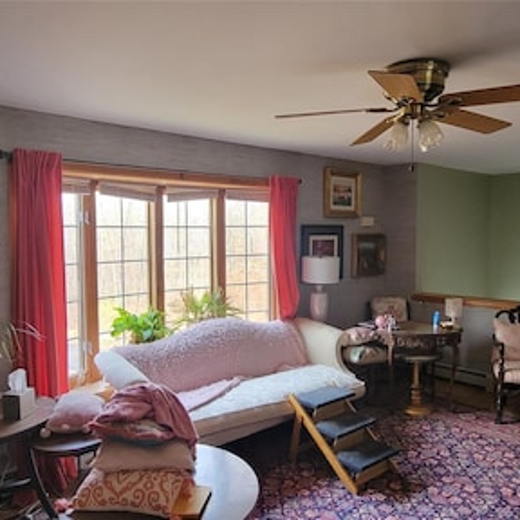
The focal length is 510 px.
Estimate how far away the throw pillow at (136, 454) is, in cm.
184.1
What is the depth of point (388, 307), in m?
5.12
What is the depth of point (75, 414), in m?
2.59
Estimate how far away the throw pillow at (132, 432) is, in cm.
185.2
